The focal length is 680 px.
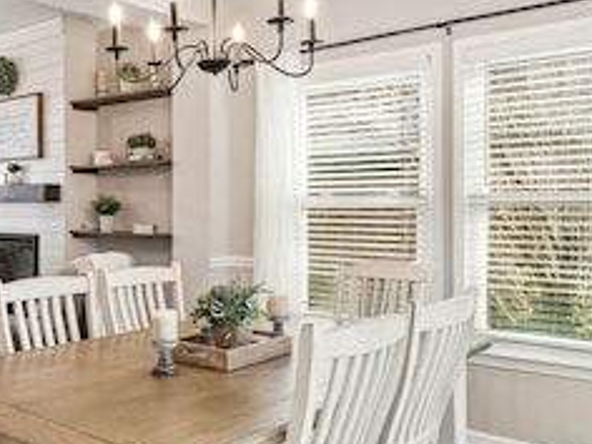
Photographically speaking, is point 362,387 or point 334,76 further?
point 334,76

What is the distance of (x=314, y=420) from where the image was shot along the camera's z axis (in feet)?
5.52

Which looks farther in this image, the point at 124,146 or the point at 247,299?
the point at 124,146

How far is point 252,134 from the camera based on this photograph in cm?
449

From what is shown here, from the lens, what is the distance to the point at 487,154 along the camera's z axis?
3757mm

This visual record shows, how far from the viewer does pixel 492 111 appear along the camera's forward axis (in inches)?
147

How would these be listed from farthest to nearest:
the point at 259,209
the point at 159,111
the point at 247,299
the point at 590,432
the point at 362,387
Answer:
the point at 159,111, the point at 259,209, the point at 590,432, the point at 247,299, the point at 362,387

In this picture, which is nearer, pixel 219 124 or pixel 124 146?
pixel 219 124

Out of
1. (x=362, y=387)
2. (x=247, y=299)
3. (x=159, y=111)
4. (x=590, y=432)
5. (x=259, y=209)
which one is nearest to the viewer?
(x=362, y=387)

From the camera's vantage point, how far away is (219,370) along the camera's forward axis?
7.20ft

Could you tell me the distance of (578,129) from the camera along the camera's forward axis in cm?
354

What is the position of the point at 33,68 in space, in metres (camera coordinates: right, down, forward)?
(-2.23, -1.30, 5.40)

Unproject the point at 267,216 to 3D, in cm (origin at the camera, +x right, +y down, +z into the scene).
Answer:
(-21, -4, 427)

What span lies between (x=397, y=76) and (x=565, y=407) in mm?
1885

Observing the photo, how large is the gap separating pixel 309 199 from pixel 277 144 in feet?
1.29

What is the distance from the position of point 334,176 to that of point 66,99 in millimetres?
2365

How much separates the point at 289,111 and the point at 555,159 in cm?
148

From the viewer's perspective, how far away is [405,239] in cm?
400

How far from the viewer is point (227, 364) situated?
219 centimetres

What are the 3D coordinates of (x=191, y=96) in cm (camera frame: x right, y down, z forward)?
(-72, -85, 447)

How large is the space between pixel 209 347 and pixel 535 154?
2.12 metres

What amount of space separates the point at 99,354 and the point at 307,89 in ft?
8.06

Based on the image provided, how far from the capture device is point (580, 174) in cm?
353
